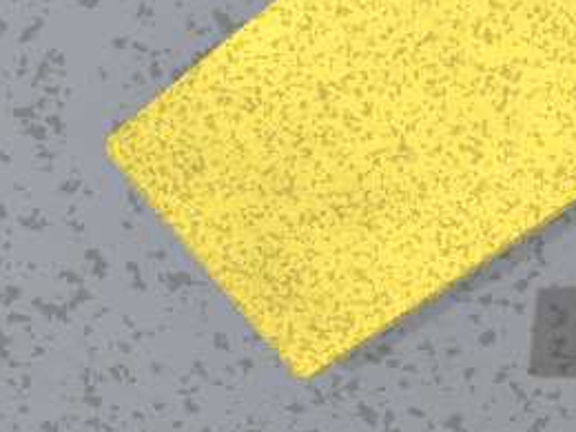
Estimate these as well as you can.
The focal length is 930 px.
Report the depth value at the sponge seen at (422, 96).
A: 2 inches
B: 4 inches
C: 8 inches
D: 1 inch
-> C
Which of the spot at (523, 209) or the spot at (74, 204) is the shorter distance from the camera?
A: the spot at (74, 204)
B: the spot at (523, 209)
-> B
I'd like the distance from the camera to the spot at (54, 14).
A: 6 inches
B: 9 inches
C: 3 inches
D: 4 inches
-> B
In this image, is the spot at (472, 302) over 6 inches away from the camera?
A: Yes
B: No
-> A
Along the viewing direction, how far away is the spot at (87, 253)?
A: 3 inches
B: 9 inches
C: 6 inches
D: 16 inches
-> B
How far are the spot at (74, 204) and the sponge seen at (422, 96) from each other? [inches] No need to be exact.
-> 4 inches
